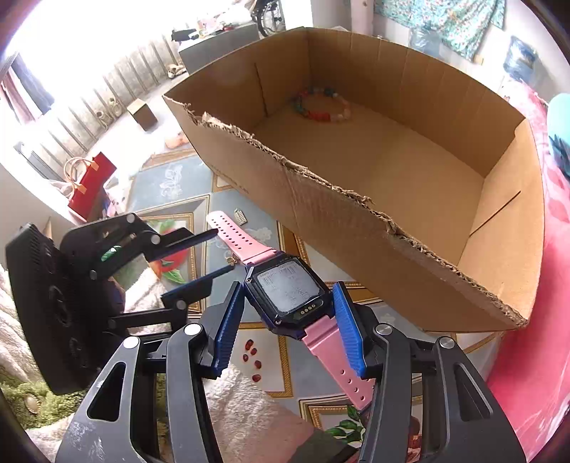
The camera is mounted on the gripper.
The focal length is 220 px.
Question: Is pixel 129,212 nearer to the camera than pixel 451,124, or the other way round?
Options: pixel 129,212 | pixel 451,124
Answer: pixel 451,124

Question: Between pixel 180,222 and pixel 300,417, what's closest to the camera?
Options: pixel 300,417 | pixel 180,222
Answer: pixel 300,417

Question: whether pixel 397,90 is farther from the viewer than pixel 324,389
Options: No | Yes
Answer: Yes

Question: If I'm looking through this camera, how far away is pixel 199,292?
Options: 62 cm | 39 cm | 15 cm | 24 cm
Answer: 15 cm

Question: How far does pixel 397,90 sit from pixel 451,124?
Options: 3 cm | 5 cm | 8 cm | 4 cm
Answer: 8 cm

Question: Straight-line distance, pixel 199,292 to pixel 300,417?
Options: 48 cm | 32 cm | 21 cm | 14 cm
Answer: 14 cm

